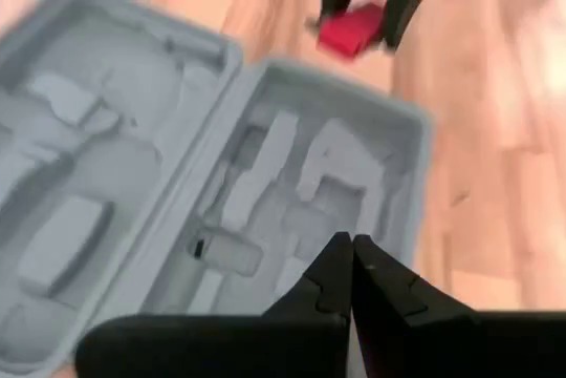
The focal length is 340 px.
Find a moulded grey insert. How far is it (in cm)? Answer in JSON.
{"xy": [108, 77], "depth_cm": 21.7}
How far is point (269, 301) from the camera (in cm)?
16.7
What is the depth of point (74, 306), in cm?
15.8
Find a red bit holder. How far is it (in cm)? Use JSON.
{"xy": [348, 29], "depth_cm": 14.4}
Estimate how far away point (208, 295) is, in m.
0.161
